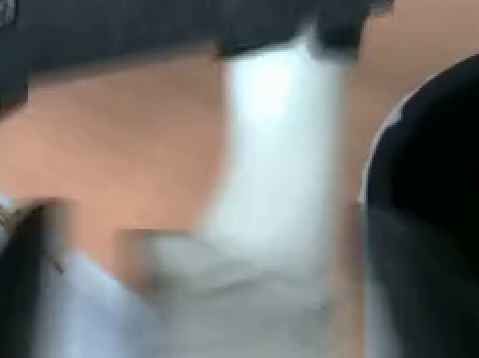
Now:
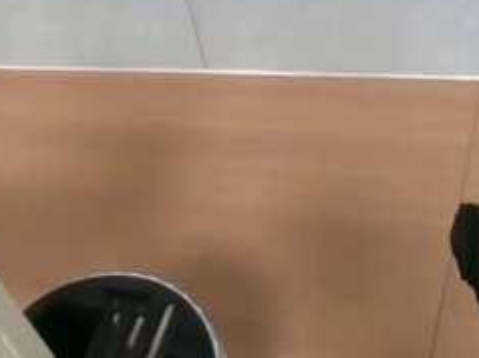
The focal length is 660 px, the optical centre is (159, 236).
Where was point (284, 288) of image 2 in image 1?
out of view
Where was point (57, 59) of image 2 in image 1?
out of view
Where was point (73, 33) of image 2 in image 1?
out of view
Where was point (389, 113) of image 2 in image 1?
out of view
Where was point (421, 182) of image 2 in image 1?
out of view
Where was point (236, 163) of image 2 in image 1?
out of view
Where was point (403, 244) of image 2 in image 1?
out of view
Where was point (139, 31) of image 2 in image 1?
out of view
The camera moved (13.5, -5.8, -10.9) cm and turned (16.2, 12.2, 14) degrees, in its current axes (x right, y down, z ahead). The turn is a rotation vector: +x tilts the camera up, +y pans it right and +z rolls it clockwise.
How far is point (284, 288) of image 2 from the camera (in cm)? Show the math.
Same point in image 1: out of view, so can't triangulate
Depth ≈ 62.4 cm
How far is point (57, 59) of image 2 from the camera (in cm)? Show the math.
Same point in image 1: out of view, so can't triangulate
Depth ≈ 94.1 cm
